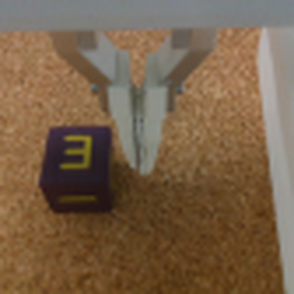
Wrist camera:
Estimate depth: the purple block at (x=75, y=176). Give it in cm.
About 18.2 centimeters from the camera.
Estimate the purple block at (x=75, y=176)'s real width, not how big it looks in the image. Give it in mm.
Looks like 31 millimeters.
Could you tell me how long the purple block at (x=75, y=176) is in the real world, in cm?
Around 4.5 centimeters, longest side.
